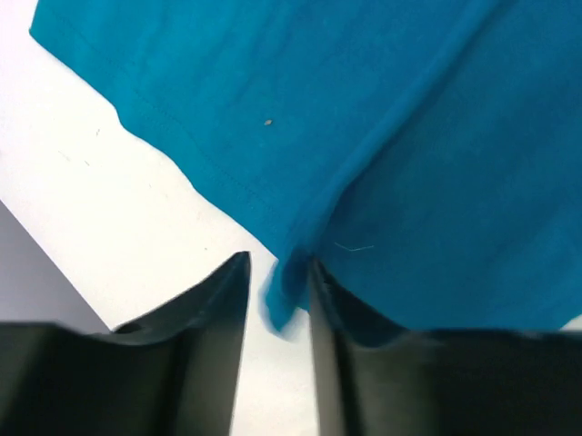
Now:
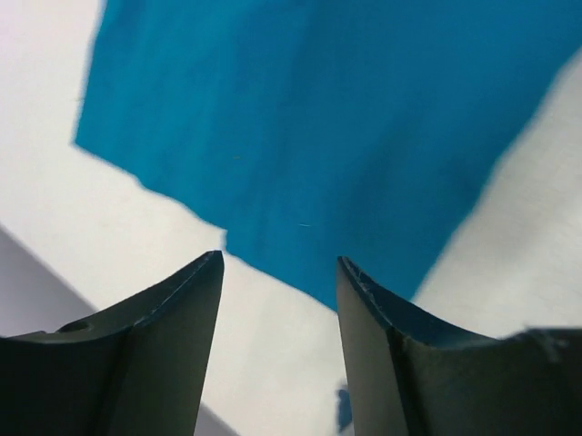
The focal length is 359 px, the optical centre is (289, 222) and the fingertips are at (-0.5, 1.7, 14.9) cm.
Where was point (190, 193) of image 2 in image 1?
[192, 155]
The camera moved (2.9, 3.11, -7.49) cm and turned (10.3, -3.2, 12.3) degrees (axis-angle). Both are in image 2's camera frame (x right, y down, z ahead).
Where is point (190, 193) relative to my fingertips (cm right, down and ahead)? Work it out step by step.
Same point in image 1: (192, 155)
Lens distortion: small
With the camera's turn undone = (192, 155) rotated by (-10.3, 3.2, -12.3) degrees = (209, 240)
Parallax in y = 240 − 193 = 47 px
Pixels from centre = 240 − 222 = 18 px
Depth = (focal length × move down − pixels from centre × move ahead) ÷ parallax = (359 × 3.11 − 18 × (-7.49)) ÷ 47 = (1116.49 − (-134.82)) ÷ 47 = 1251.31 ÷ 47 = 26.6 cm
Right of the camera = (x − centre x) × depth ÷ focal length = (190 − 289) × 26.6 ÷ 359 = -7.3 cm
Down from the camera = (y − centre y) × depth ÷ focal length = (193 − 222) × 26.6 ÷ 359 = -2.1 cm
Offset = (right, down, depth) − fingertips = (-7.3, -2.1, 26.6) − (-0.5, 1.7, 14.9) = (-6.8, -3.8, 11.7) cm
Is that point where the fingertips would close? no
